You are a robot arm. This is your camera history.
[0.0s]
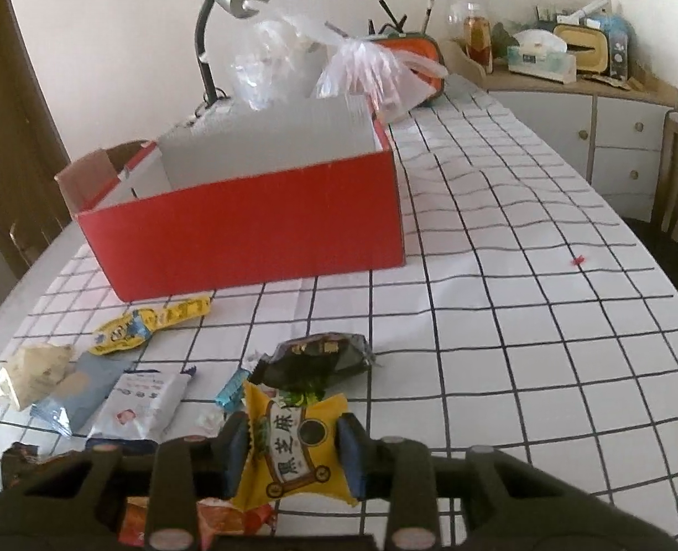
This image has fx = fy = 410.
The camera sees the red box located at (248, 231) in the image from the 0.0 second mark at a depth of 32.0 cm.
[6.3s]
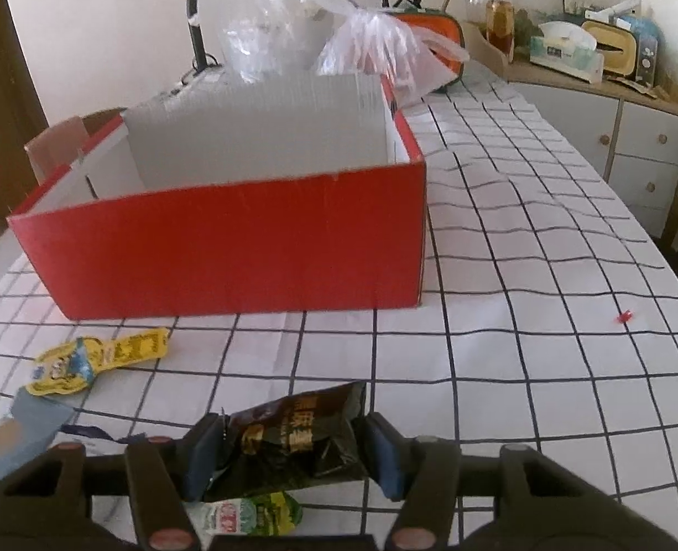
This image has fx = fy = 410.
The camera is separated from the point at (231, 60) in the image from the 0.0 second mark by 78.7 cm.
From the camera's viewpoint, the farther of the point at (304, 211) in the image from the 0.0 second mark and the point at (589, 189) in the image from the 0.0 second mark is the point at (589, 189) in the image from the 0.0 second mark.
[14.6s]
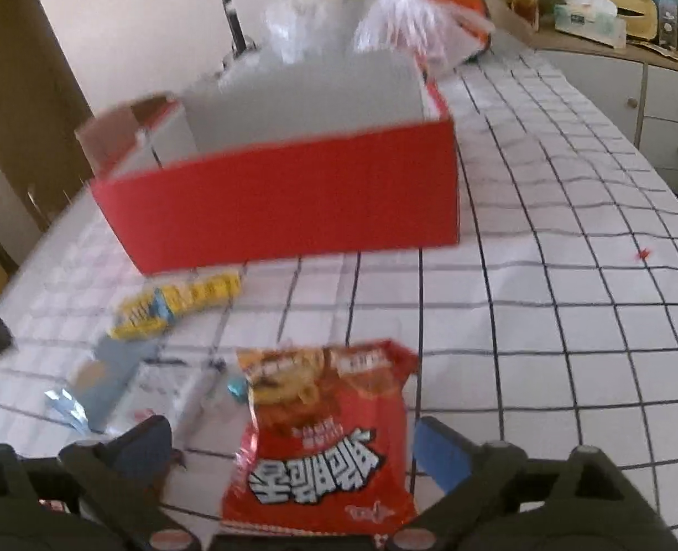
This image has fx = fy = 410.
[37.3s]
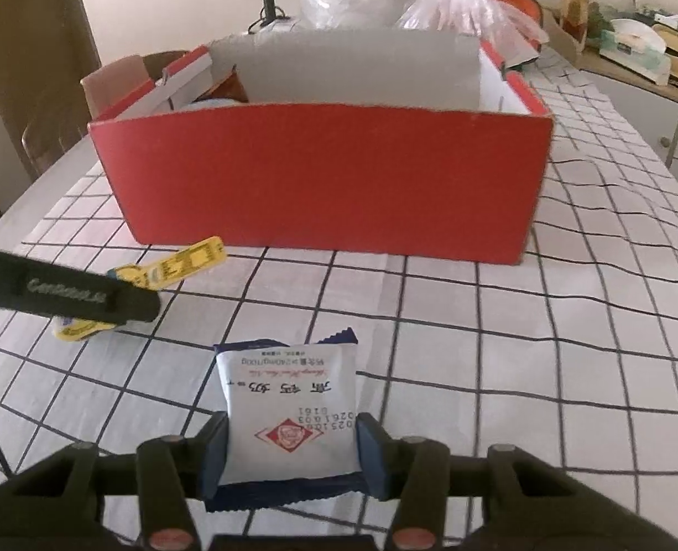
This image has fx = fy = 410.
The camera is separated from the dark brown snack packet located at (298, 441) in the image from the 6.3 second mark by 11.3 cm.
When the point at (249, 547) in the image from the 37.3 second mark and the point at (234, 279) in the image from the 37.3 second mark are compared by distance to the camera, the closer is the point at (249, 547) in the image from the 37.3 second mark.
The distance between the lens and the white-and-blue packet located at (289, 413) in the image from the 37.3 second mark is 12.3 cm.
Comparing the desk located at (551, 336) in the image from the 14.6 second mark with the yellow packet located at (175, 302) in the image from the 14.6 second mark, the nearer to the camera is the desk.
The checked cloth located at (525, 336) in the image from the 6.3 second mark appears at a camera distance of 24.5 cm.
